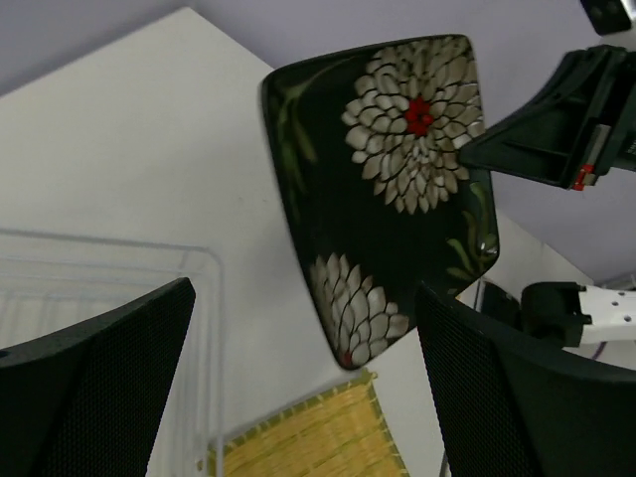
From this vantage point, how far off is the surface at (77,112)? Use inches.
Around 19.6 in.
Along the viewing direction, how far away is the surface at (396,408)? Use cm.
Around 49.5 cm.
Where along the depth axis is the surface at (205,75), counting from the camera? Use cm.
Around 62.8 cm.
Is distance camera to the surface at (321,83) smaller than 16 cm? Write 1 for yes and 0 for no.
0
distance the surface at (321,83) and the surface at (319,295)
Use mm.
Around 129 mm.
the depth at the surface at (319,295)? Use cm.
Around 24.2 cm.
